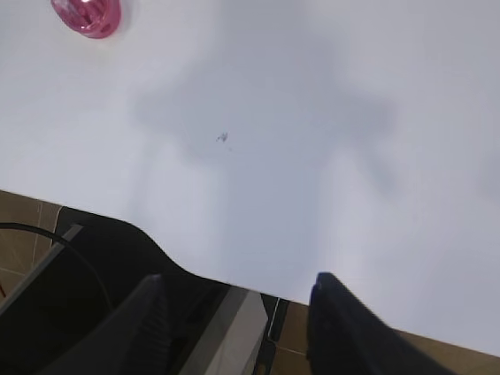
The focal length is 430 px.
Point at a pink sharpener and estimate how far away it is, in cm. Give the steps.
Pixel: (88, 15)
Opposite edges: (61, 19), (120, 19)
Size in pixels = 120 - 61 = 59 px
Actual size ≈ 3.7 cm
Depth = focal length * actual size / size in pixels = 430 * 3.7 / 59 = 27.0 cm
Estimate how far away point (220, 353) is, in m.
0.753
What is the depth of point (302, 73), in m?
0.279
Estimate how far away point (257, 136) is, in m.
0.287
